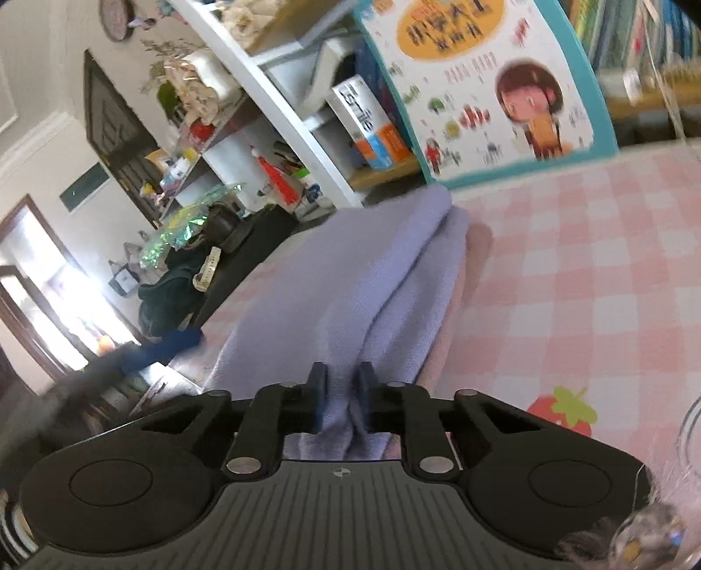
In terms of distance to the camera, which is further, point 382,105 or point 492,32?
point 382,105

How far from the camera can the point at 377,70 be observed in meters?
0.402

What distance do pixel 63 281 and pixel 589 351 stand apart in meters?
3.042

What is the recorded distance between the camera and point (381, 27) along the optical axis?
0.308 metres

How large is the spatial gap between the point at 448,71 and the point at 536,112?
0.110 meters

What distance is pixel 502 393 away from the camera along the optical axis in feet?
0.473

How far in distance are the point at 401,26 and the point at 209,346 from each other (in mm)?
512

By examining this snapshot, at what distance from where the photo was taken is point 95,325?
2231 mm

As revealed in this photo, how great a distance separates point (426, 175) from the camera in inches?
15.14

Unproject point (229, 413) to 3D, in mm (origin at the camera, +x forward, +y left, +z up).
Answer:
(82, 30, -34)

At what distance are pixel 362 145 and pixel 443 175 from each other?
14.5 centimetres

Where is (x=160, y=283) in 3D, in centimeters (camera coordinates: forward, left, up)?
(68.1, 41.5, 1.9)

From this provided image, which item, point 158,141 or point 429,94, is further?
point 158,141

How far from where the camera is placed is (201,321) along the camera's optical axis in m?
0.593

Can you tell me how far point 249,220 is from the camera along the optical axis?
0.712 meters

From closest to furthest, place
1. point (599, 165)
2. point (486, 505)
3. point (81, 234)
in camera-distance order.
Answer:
point (486, 505), point (599, 165), point (81, 234)

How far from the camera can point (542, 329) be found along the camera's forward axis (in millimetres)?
155

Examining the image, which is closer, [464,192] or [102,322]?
[464,192]

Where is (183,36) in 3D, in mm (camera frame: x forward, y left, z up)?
(590, 407, 670)

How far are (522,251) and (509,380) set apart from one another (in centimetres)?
10.9

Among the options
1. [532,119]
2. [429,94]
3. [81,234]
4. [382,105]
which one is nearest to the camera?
[532,119]

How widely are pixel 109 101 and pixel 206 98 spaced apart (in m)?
1.495

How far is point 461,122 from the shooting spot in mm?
314
